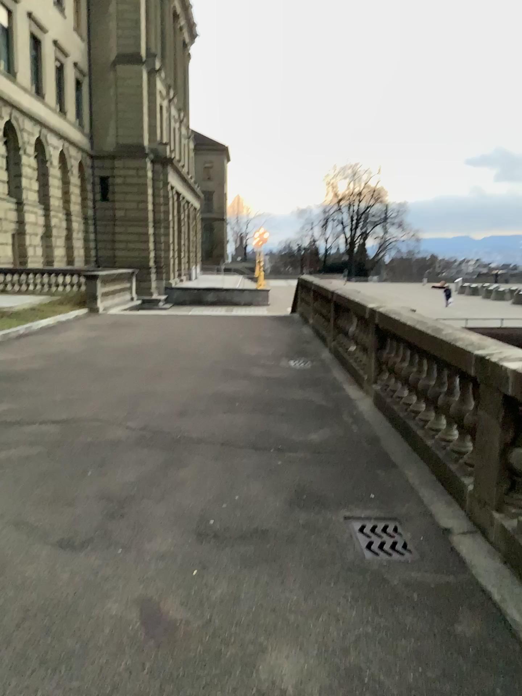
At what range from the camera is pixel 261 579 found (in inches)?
114

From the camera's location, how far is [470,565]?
3.10m

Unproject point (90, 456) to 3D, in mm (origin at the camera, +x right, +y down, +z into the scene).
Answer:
(-1267, 866, 4309)

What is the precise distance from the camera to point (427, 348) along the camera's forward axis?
4645mm

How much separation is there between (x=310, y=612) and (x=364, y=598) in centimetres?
30

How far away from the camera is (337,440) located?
4.98 metres

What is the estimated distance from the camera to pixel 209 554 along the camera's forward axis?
3074 mm

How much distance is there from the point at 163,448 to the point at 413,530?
202cm

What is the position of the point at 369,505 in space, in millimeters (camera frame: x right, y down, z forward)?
(724, 1089, 3814)

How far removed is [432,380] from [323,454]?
3.43ft

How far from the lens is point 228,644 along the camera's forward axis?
2383 millimetres

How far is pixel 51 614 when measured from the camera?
2486 mm

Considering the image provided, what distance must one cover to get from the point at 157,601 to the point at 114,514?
913 millimetres

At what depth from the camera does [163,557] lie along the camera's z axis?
9.86 ft

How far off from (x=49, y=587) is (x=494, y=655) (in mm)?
1976

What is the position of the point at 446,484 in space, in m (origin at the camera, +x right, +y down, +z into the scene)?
(1.33, 1.02, 4.13)

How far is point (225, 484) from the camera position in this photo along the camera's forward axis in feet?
13.1
